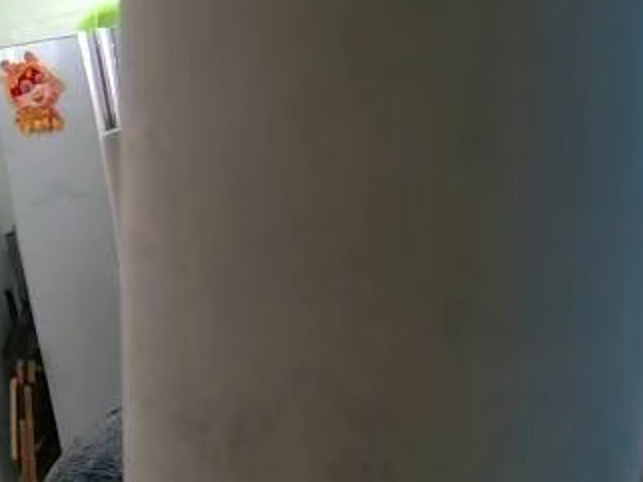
From where the picture was taken, the surface at (324, 107) is about 52 millimetres away.
From where the picture was taken, the surface at (552, 173) is about 54 millimetres away.
From where the picture was taken, the surface at (286, 21) is about 52 millimetres away.
From where the picture was taken, the surface at (282, 13) is about 52 millimetres away.
From where the picture was taken, the surface at (608, 237) is about 56 millimetres away.
From where the picture was taken, the surface at (636, 97) is about 55 millimetres away.
The 3D distance between the surface at (282, 13) and the surface at (636, 97) comes to 23 millimetres.
Relative to the camera, the surface at (414, 293) sits at a depth of 53 millimetres.
